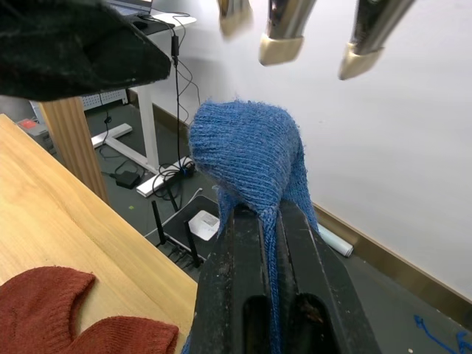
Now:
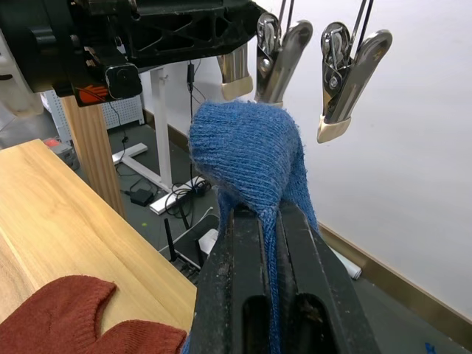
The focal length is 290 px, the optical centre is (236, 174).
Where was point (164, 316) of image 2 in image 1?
[151, 310]
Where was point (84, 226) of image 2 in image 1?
[57, 210]
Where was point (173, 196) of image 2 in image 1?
[161, 178]
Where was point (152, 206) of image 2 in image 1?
[139, 188]
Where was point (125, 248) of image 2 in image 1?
[104, 233]
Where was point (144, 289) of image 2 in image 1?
[128, 279]
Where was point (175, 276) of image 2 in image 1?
[164, 263]
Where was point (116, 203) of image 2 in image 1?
[97, 184]
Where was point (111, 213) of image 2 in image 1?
[89, 195]
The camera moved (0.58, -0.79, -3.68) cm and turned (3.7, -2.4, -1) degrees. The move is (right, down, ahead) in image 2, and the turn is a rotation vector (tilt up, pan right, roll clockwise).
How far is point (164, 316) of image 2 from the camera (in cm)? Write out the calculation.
In image 1: (151, 310)
Lens distortion: small
With the camera's turn undone = (151, 310) rotated by (-3.7, 2.4, 1) degrees = (159, 330)
Disparity in y = 330 - 316 = 14 px
Pixels from centre = 330 - 174 = 156 px
Depth = (focal length × move down - pixels from centre × move ahead) / disparity = (290 × (-0.79) - 156 × (-3.68)) / 14 = (-229.1 - (-574.08)) / 14 = 344.98 / 14 = 24.6 cm
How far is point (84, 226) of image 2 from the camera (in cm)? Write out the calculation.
In image 1: (57, 210)
Lens distortion: small
With the camera's turn undone = (57, 210) rotated by (-3.7, 2.4, 1) degrees = (71, 225)
Disparity in x = 71 - 84 = -13 px
Pixels from centre = 71 - 236 = -165 px
Depth = (focal length × move right - pixels from centre × move ahead) / disparity = (290 × 0.58 - (-165) × (-3.68)) / (-13) = (168.2 - 607.2) / (-13) = -439 / (-13) = 33.8 cm
